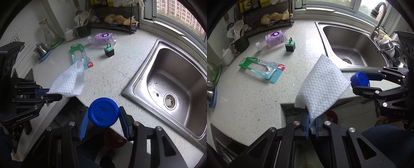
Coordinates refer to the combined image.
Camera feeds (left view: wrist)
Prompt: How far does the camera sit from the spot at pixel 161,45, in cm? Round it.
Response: 29

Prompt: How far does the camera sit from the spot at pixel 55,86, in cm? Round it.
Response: 14

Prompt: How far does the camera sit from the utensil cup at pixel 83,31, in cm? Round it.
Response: 40

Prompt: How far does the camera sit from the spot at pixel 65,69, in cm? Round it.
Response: 31

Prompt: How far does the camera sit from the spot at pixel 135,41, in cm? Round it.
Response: 32

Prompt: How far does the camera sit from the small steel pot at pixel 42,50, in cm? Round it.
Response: 39

